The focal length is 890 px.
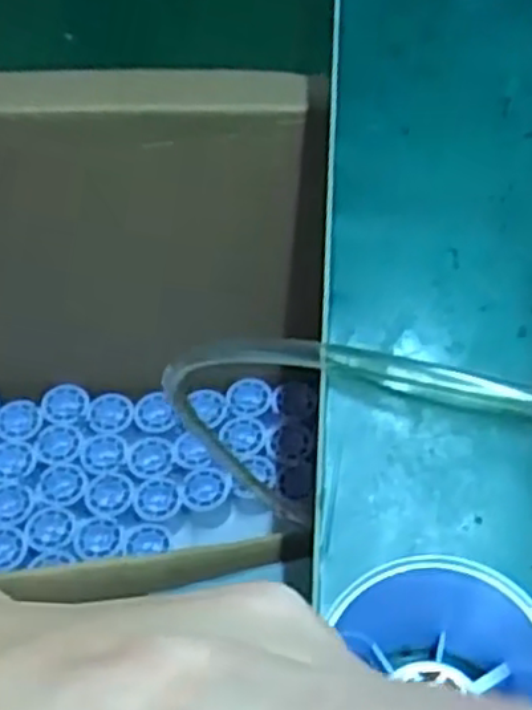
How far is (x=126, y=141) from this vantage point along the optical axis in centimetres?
85.4

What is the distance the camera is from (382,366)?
0.917 ft

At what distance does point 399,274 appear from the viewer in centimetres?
31.0

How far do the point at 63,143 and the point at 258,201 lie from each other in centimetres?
18.3

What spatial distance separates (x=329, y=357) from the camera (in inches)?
11.16

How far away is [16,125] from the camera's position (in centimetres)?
85.3

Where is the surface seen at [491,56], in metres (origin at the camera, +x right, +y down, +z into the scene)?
(0.094, -0.123, 0.376)

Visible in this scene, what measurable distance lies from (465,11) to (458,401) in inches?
8.16

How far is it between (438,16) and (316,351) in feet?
0.622

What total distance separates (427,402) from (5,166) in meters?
0.698

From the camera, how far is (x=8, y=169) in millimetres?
885

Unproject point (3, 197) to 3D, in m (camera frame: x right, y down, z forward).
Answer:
(-0.245, -0.146, 0.907)

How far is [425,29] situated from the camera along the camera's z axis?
38.8 cm

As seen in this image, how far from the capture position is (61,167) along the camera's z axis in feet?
2.897

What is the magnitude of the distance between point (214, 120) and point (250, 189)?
7.6cm

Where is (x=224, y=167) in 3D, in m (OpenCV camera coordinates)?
(-0.036, -0.173, 0.876)

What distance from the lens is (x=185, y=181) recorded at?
2.917ft
